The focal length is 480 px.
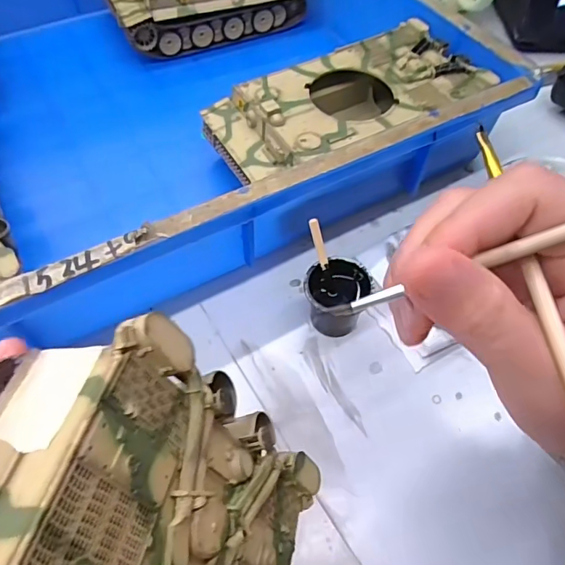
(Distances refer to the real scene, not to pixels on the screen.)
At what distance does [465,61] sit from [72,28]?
0.361 m

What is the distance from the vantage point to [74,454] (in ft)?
0.306

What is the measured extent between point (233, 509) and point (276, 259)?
0.650ft

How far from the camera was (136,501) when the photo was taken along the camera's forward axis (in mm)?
104

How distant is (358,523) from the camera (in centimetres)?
22.4

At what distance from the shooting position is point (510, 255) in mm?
135

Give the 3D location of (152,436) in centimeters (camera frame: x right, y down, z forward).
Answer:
(-3.0, 3.6, 11.1)

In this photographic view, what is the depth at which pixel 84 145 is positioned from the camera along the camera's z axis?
1.191ft

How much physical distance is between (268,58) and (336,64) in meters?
0.120

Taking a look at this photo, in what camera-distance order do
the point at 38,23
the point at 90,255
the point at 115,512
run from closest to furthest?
the point at 115,512
the point at 90,255
the point at 38,23

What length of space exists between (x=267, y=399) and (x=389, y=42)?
26.5 cm

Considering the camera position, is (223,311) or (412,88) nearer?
(223,311)

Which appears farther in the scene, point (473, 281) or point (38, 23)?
point (38, 23)

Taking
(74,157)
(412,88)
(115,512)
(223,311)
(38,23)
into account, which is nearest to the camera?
(115,512)

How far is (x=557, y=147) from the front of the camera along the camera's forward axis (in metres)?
0.362

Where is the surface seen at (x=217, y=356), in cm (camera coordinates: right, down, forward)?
(-3.7, 4.2, 27.1)

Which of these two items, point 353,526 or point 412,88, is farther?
point 412,88

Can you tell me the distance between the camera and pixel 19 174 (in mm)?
337

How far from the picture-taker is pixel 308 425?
250 mm

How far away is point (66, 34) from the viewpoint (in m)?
0.450

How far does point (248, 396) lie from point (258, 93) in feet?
0.631

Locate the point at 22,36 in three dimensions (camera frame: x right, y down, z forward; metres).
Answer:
(-0.241, -0.228, 0.445)

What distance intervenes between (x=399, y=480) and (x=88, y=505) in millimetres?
176
